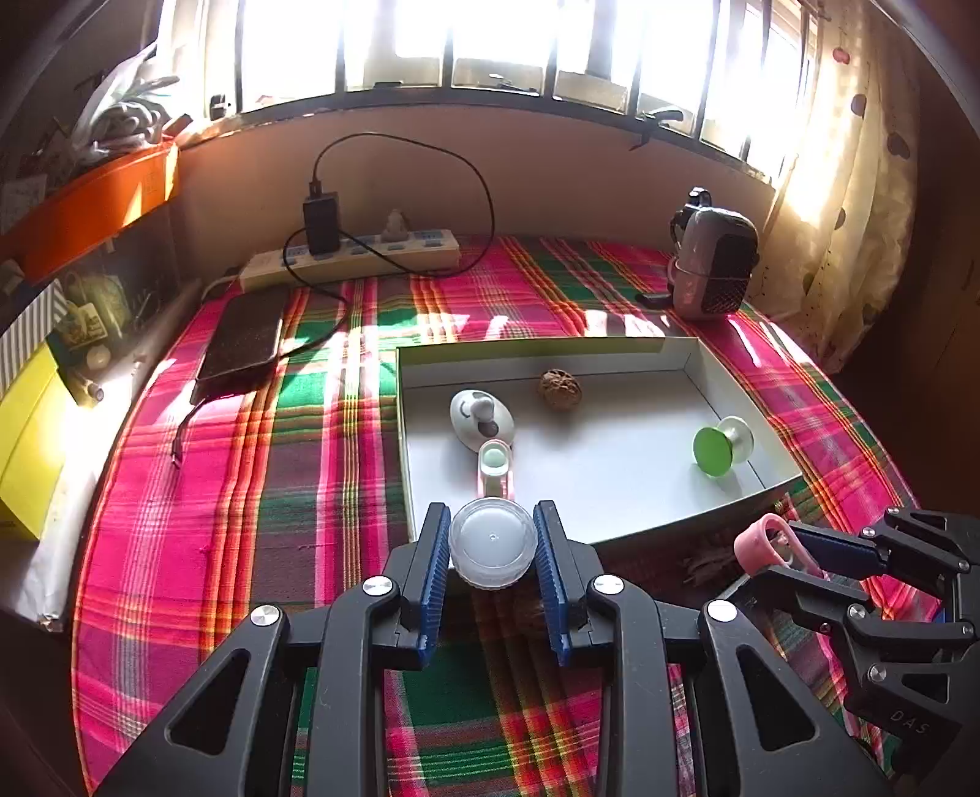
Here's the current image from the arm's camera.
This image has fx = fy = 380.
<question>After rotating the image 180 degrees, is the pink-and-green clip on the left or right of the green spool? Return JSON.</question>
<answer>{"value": "right"}</answer>
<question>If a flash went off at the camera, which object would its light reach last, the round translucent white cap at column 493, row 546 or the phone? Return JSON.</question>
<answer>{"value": "the phone"}</answer>
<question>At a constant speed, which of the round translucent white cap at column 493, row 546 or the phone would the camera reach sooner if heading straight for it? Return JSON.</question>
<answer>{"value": "the round translucent white cap"}</answer>
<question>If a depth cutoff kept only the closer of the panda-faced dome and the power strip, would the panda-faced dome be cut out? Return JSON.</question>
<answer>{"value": "no"}</answer>
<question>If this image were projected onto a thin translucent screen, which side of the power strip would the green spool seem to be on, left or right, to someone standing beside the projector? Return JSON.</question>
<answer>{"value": "right"}</answer>
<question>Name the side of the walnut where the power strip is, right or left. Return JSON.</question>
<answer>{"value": "left"}</answer>
